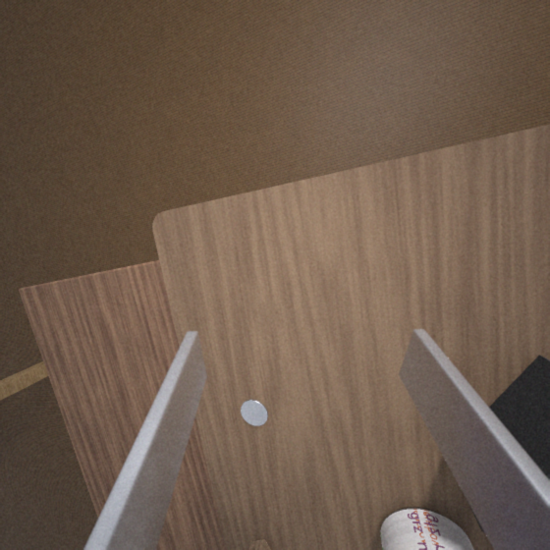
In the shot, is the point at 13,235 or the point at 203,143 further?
the point at 13,235

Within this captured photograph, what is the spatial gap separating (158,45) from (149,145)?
0.352 m

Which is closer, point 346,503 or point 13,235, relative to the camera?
point 346,503

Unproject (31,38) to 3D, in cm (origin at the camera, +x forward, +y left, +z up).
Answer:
(104.2, 105.5, 102.5)

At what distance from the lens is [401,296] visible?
6.65 inches

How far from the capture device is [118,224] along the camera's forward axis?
1.105 m

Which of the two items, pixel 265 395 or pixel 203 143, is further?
pixel 203 143

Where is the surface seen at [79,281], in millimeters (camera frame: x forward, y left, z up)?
(245, 200, -7)

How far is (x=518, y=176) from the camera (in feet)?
0.461

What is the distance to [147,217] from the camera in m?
1.058

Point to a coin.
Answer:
(254, 412)

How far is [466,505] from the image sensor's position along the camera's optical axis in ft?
0.606

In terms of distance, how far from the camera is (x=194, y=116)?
0.921 m

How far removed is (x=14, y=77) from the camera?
1.103 metres

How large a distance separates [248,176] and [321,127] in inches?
11.91

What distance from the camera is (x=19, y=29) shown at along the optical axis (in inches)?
41.35

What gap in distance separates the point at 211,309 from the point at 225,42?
1.066 meters

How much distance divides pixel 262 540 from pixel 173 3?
4.721 ft
